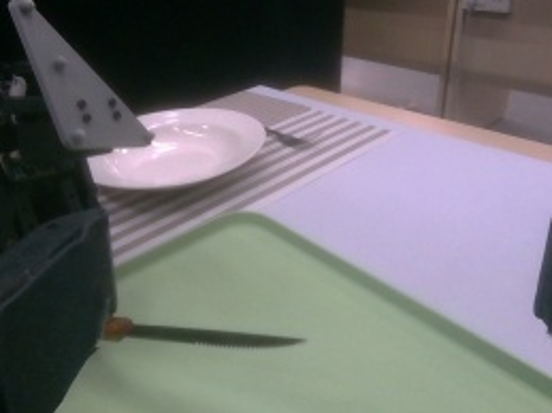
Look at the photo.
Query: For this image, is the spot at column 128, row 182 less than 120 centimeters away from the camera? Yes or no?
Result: Yes.
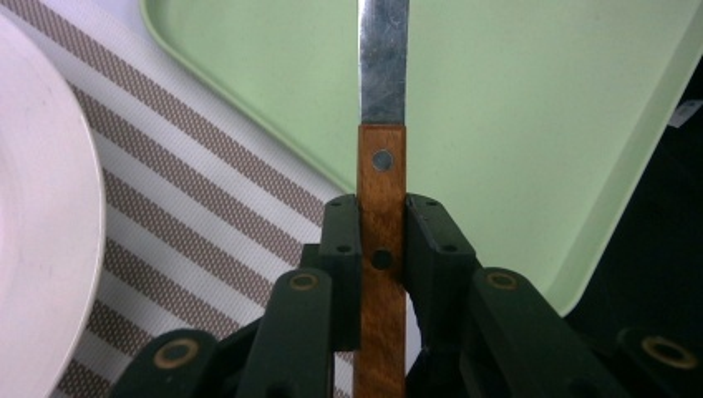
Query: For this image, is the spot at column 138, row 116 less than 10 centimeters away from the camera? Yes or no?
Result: No.
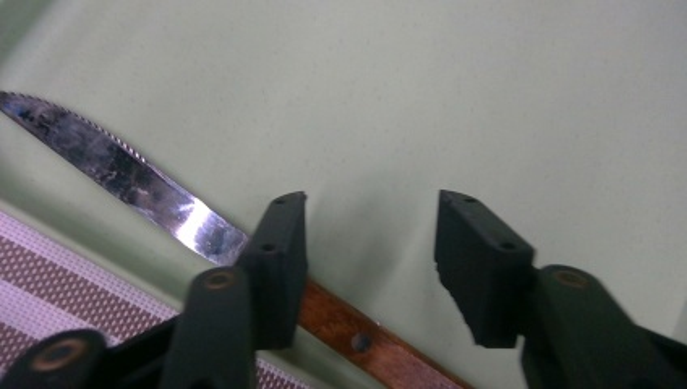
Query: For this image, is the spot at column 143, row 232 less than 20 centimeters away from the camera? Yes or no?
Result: Yes.
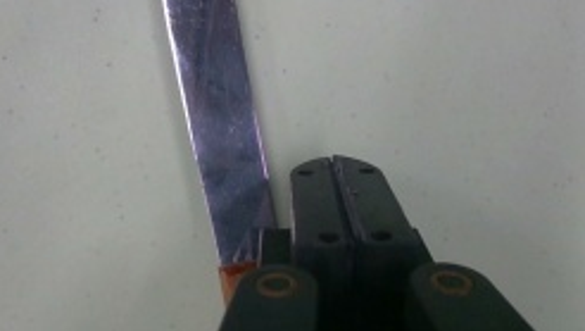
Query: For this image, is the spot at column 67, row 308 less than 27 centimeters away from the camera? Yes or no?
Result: Yes.
